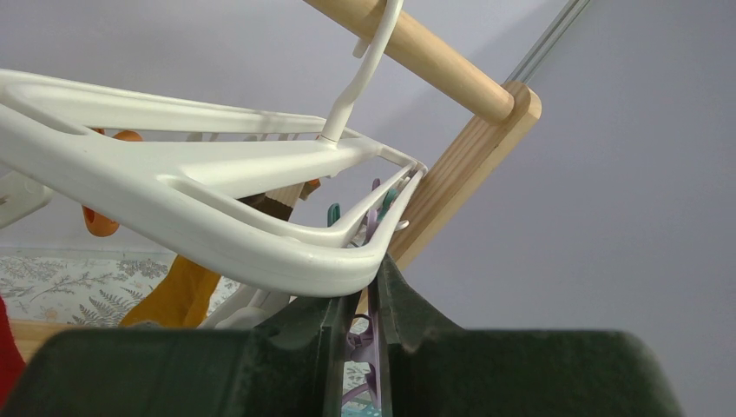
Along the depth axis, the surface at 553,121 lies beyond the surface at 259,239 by 724 millimetres.
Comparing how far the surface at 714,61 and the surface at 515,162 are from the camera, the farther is the surface at 515,162.
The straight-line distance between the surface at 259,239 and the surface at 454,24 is 779 millimetres.
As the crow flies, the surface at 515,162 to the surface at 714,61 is 370 millimetres.
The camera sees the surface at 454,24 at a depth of 738 millimetres.
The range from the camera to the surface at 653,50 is 703 millimetres.
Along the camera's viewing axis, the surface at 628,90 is 721 millimetres out.
